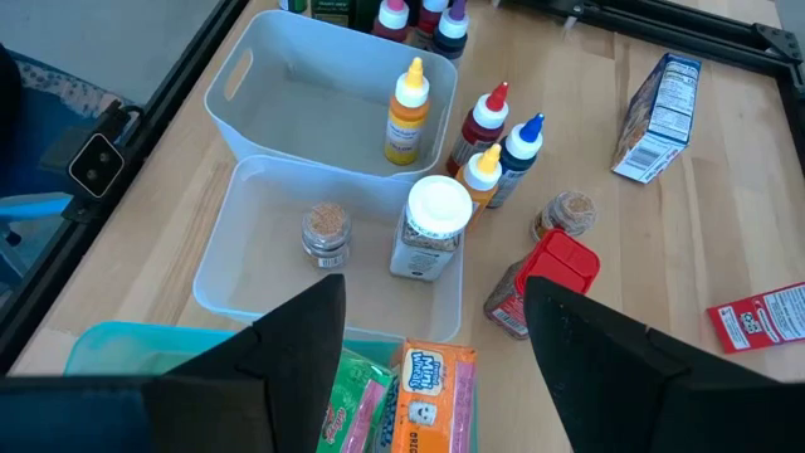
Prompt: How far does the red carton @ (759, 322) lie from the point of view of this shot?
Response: 13.4 in

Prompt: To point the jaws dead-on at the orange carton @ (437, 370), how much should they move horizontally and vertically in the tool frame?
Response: right 0.3 in; down 3.4 in

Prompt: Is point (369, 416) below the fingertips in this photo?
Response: yes

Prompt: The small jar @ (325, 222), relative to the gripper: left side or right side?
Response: left

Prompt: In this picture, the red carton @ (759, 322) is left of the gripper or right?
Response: right

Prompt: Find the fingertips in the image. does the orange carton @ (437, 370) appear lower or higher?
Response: lower

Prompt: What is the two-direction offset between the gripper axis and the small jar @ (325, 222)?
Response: left 2.7 in; down 2.1 in

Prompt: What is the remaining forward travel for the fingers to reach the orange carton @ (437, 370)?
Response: 2.9 in

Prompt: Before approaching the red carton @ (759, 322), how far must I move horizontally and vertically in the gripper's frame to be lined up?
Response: right 11.4 in; down 5.6 in

